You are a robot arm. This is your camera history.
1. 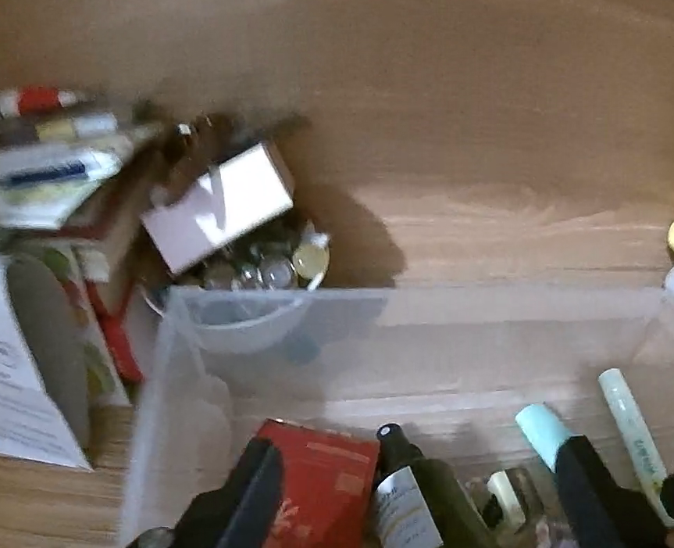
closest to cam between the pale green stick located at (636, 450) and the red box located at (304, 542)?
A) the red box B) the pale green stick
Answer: A)
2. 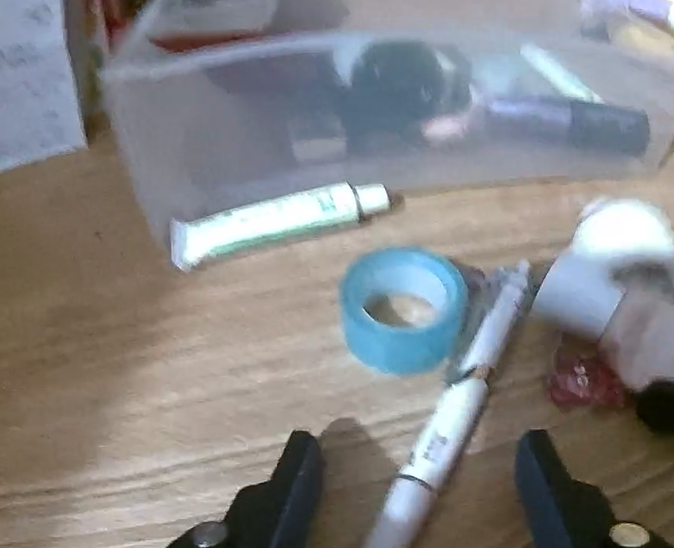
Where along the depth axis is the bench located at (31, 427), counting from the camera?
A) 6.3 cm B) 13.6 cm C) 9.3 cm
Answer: B)
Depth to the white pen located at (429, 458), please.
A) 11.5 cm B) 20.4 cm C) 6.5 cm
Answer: A)
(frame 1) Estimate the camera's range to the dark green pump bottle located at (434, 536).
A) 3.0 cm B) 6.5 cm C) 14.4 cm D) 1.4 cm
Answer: C)
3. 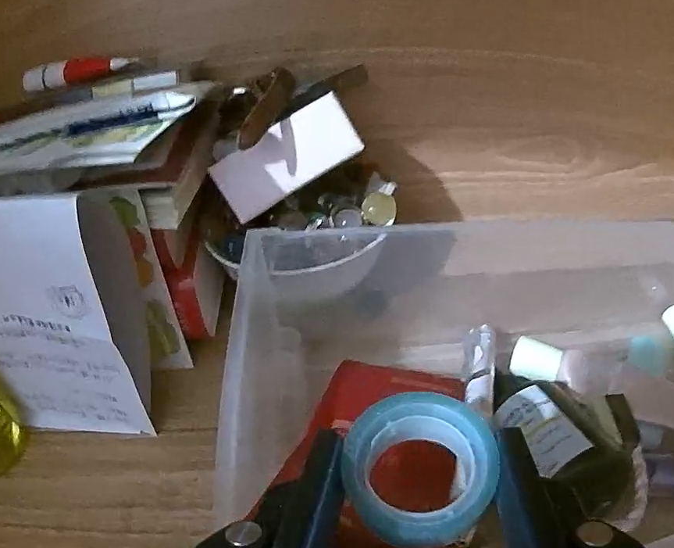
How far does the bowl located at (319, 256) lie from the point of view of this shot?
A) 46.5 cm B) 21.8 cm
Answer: B)
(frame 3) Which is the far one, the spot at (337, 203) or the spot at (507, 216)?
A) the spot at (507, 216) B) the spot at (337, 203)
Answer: A)
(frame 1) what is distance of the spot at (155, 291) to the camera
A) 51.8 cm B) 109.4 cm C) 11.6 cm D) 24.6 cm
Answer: D)
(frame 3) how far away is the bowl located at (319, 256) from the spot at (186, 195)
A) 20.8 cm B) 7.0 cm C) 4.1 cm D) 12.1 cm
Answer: B)
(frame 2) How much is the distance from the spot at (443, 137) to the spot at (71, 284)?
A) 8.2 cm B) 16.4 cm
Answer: B)
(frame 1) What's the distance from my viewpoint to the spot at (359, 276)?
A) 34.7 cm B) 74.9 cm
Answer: A)
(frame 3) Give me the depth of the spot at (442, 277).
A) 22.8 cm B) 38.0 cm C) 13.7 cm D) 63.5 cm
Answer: A)
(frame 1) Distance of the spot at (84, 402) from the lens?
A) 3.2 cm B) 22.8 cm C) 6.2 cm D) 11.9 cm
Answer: B)
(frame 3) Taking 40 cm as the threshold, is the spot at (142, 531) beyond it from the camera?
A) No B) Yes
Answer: A)
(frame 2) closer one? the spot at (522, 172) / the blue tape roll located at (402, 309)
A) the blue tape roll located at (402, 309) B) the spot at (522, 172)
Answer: A)
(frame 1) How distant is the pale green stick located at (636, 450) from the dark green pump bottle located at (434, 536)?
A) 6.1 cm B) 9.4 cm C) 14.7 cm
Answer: C)
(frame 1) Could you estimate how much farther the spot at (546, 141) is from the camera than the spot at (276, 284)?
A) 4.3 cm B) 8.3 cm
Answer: A)
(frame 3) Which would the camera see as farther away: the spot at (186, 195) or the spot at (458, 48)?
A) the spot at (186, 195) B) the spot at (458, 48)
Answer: B)
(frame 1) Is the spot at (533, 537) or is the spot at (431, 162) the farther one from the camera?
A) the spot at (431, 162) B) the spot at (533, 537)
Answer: A)
